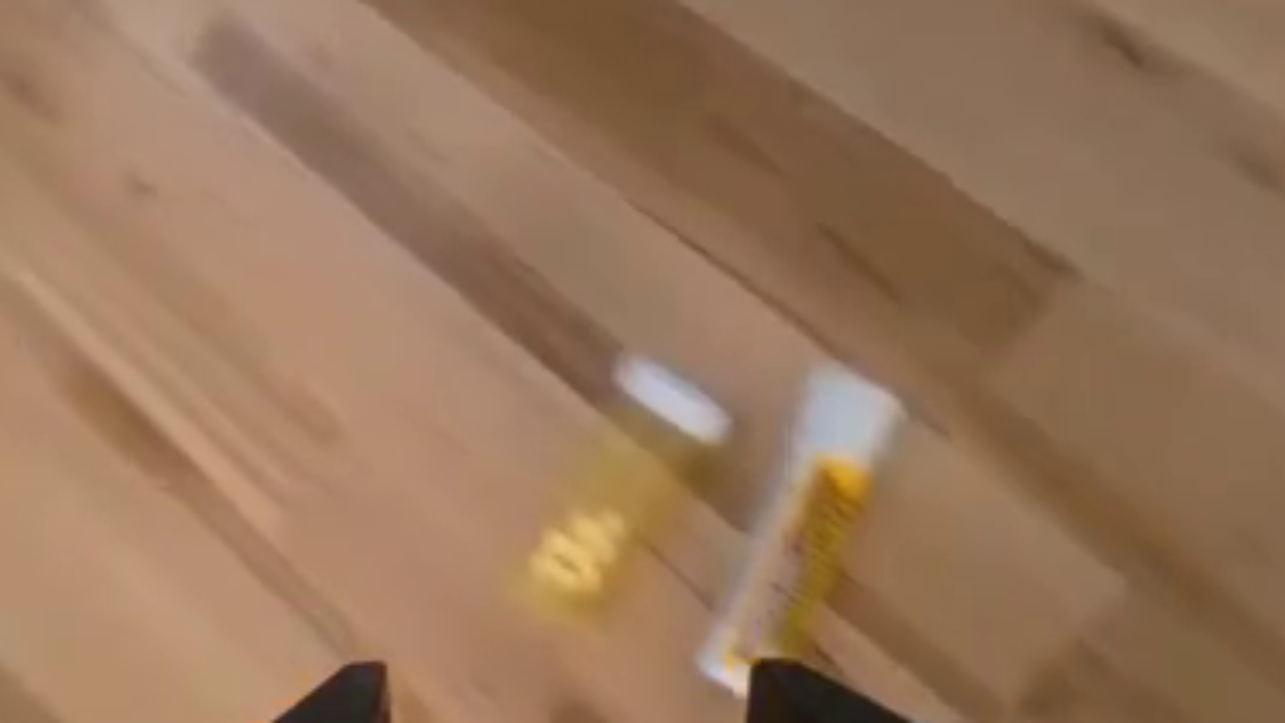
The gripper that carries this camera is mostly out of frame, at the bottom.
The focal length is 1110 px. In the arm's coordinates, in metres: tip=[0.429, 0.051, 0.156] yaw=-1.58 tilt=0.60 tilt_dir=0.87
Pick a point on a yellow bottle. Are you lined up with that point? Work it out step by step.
Yellow bottle: at (584, 539)
Where the gripper would land, going straight down: (853, 604)
Error right in the picture ≈ -0.063 m
Error up in the picture ≈ 0.013 m
Picture right, in the arm's axes = (cos(yaw), sin(yaw)) = (cos(-1.58), sin(-1.58)) = (-0.009, -1.000)
Picture up, in the arm's axes = (-sin(yaw), cos(yaw)) = (1.000, -0.009)
Move = error right · picture right + error up · picture up = -0.063 · (-0.009, -1.000) + 0.013 · (1.000, -0.009) = (0.014, 0.063) m
Target = tip + move = (0.429, 0.051) + (0.014, 0.063) = (0.443, 0.114) m
Length of the move = √(0.014² + 0.063²) = 0.065 m
Lined up (within 0.02 m)? 0.065 ≥ 0.02, so no
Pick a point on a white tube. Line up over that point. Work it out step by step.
White tube: at (803, 529)
Where the gripper would land, going straight down: (853, 604)
Error right in the picture ≈ -0.009 m
Error up in the picture ≈ 0.017 m
Picture right, in the arm's axes = (cos(yaw), sin(yaw)) = (cos(-1.58), sin(-1.58)) = (-0.009, -1.000)
Picture up, in the arm's axes = (-sin(yaw), cos(yaw)) = (1.000, -0.009)
Move = error right · picture right + error up · picture up = -0.009 · (-0.009, -1.000) + 0.017 · (1.000, -0.009) = (0.017, 0.009) m
Target = tip + move = (0.429, 0.051) + (0.017, 0.009) = (0.446, 0.060) m
Length of the move = √(0.017² + 0.009²) = 0.019 m
Lined up before moving (within 0.02 m)? 0.019 < 0.02, so yes
